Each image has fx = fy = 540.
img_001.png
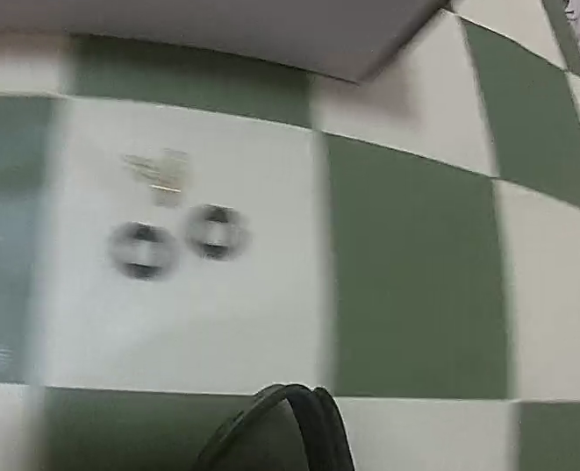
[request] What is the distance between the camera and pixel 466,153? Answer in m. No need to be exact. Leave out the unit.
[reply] 0.19
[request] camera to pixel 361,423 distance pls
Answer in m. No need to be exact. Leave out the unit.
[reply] 0.14
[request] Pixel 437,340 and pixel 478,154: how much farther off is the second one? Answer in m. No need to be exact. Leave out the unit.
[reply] 0.03
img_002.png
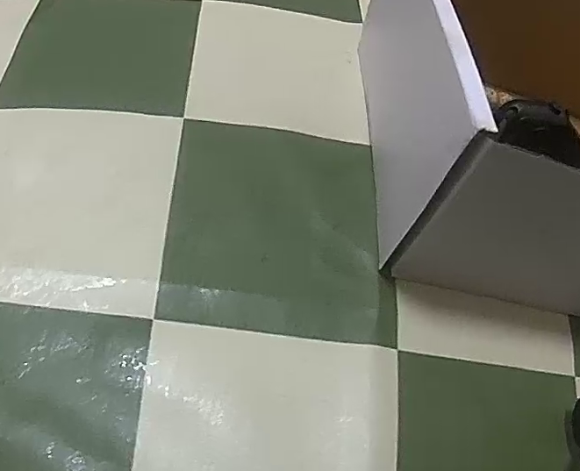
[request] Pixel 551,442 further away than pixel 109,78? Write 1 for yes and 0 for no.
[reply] 0
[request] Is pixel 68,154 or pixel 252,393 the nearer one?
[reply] pixel 252,393
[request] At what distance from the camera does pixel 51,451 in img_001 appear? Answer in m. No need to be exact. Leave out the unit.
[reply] 0.11
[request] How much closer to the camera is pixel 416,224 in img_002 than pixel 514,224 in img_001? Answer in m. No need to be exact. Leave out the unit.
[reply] 0.04
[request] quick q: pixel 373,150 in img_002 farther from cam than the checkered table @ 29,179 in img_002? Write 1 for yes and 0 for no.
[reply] 1
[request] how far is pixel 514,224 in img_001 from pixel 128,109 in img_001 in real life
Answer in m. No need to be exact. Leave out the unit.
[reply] 0.14
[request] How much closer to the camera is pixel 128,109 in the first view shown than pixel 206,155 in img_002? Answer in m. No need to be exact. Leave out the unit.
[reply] 0.05
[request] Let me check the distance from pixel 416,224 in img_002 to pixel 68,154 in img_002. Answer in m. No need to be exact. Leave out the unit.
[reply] 0.12
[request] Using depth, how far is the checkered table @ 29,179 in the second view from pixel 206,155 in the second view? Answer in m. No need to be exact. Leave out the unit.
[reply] 0.06
